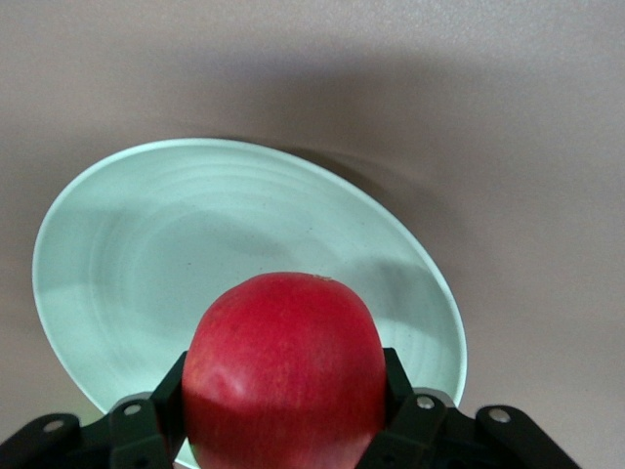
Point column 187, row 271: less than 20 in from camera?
yes
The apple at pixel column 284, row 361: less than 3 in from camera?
no
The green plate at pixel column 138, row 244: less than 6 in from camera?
no
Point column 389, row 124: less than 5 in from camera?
no
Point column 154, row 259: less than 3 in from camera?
no
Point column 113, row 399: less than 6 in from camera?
no
